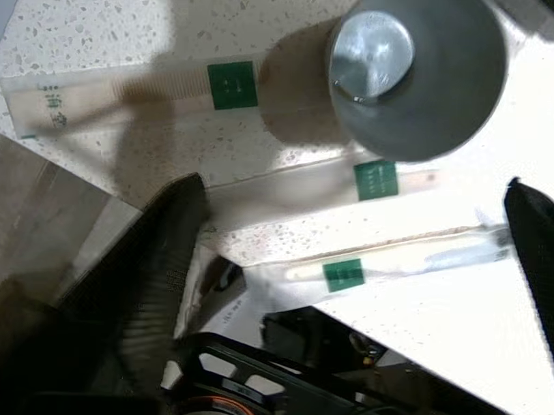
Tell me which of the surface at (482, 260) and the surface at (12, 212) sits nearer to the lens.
surface at (482, 260)
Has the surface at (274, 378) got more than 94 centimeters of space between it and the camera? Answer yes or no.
no
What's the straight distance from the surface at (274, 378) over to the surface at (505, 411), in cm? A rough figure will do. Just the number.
22
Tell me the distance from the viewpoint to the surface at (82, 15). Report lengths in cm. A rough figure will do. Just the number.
28
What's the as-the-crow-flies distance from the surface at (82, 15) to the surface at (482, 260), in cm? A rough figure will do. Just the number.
32
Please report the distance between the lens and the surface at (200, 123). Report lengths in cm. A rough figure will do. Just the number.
30
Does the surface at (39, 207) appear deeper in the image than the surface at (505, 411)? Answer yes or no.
yes
